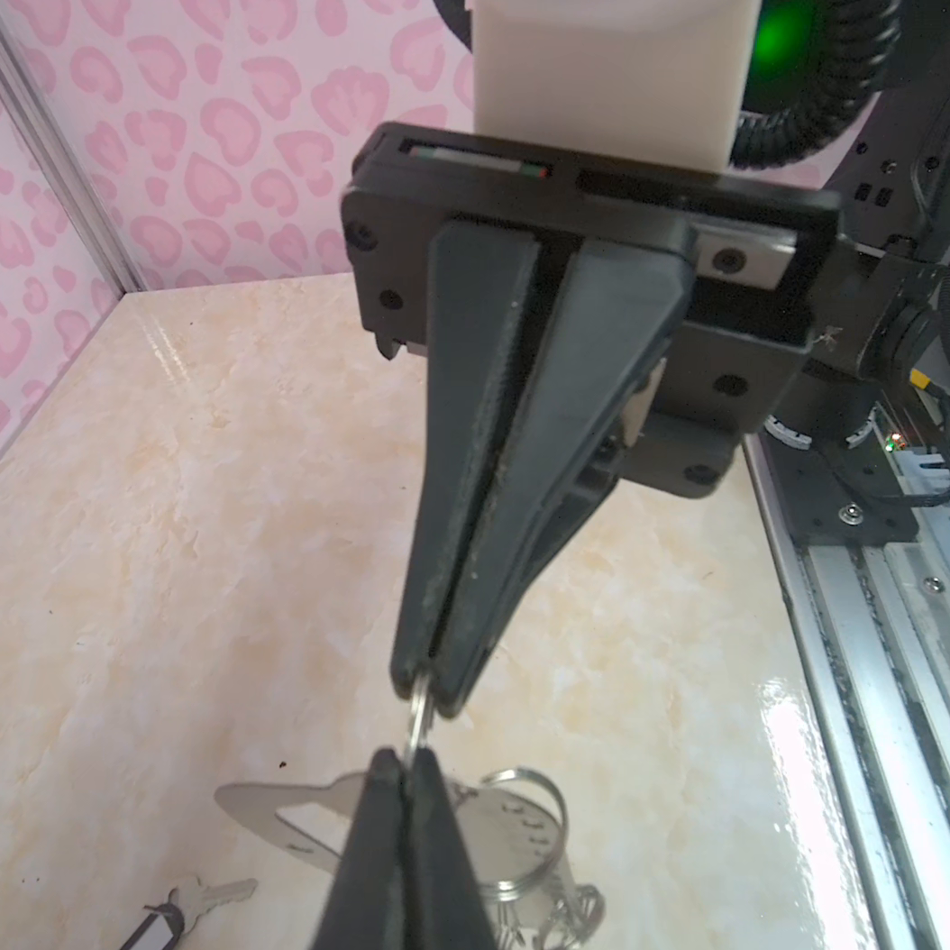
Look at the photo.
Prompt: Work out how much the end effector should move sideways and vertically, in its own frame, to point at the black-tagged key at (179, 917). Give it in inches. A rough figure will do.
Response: left 5 in and down 11 in

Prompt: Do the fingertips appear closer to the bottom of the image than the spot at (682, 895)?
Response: no

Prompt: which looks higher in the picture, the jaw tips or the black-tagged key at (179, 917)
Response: the jaw tips

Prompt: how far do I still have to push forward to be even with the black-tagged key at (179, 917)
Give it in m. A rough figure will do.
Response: 0.12 m

